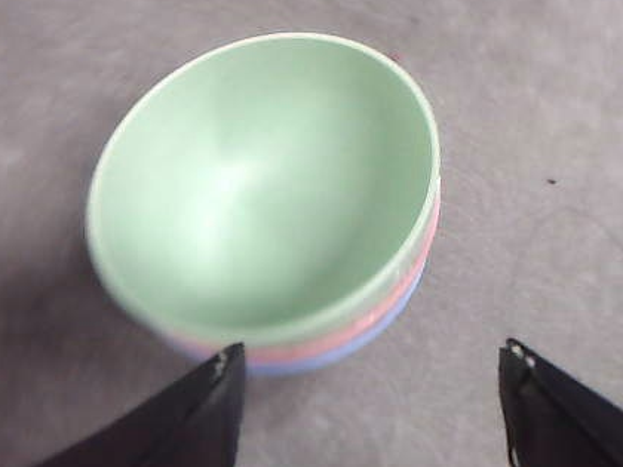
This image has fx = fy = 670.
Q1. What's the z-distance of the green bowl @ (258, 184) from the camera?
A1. Roughly 363 mm

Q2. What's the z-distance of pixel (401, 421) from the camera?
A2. Roughly 362 mm

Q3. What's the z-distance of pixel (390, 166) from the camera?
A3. Roughly 317 mm

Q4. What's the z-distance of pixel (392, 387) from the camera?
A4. Roughly 369 mm

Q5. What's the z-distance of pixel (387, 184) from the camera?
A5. Roughly 318 mm

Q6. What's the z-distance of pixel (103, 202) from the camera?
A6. Roughly 306 mm

